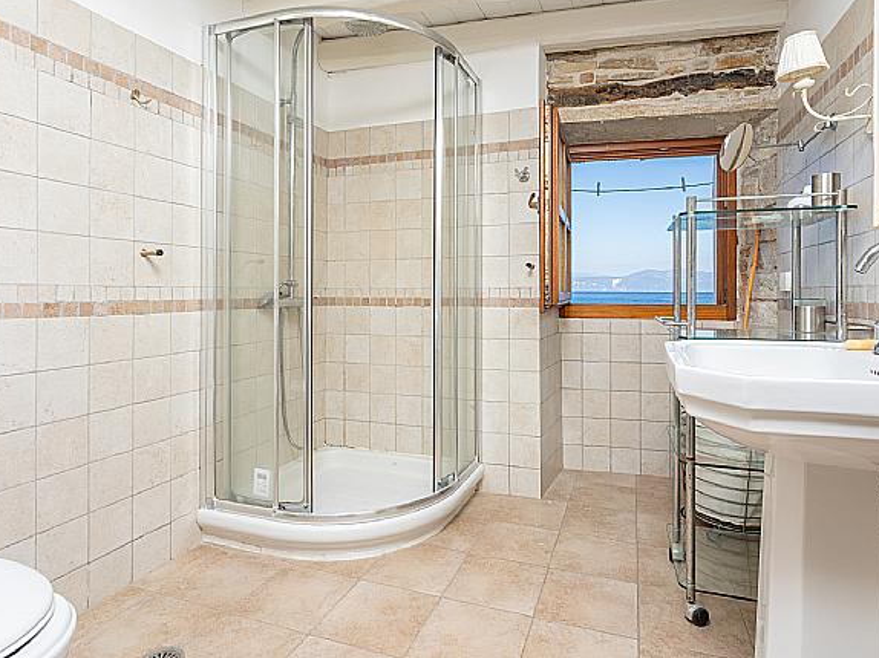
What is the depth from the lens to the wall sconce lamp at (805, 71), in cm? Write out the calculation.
Edge pixels: (785, 38), (869, 119)
Real span across the view ~ 35.1 cm
Span in pixels = sqrt((869 - 785)**2 + (119 - 38)**2) = 117 px
Focal length ~ 620 px
Distance from the camera = focal length * real span / span in pixels = 620 * 35.1 / 117 = 186.0 cm
